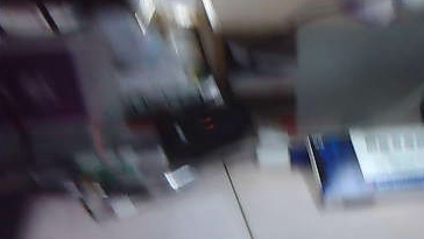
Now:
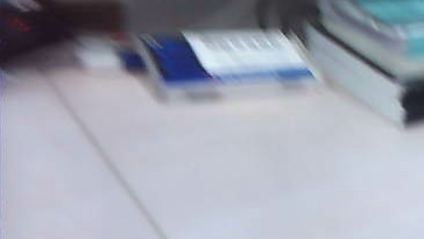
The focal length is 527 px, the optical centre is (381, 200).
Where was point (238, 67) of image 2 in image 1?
[394, 172]
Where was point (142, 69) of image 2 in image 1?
[309, 168]
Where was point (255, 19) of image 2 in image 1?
[417, 112]
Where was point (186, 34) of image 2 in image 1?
[352, 132]
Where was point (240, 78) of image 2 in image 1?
[395, 184]
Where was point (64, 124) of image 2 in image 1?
[236, 231]
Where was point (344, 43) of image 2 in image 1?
out of view
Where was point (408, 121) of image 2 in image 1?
out of view
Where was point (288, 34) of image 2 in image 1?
out of view
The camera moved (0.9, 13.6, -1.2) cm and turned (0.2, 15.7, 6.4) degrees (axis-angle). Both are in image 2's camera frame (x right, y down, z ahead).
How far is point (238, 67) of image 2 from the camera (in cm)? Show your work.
Match in image 1: (394, 172)
Lens distortion: small
Corrected for the turn = (394, 172) rotated by (-0.2, -15.7, -6.4) degrees = (244, 180)
Disparity in y = 180 - 67 = 113 px
Pixels from centre = 180 - 200 = -20 px
Depth = (focal length * move down - pixels from centre * move ahead) / disparity = (527 * 13.6 - (-20) * (-1.2)) / 113 = (7167.2 - 24) / 113 = 7143.2 / 113 = 63.2 cm
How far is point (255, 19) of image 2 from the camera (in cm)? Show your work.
Match in image 1: (417, 112)
Lens distortion: small
Corrected for the turn = (417, 112) rotated by (-0.2, -15.7, -6.4) degrees = (261, 117)
Disparity in y = 117 - 19 = 98 px
Pixels from centre = 117 - 200 = -83 px
Depth = (focal length * move down - pixels from centre * move ahead) / disparity = (527 * 13.6 - (-83) * (-1.2)) / 98 = (7167.2 - 99.6) / 98 = 7067.6 / 98 = 72.1 cm
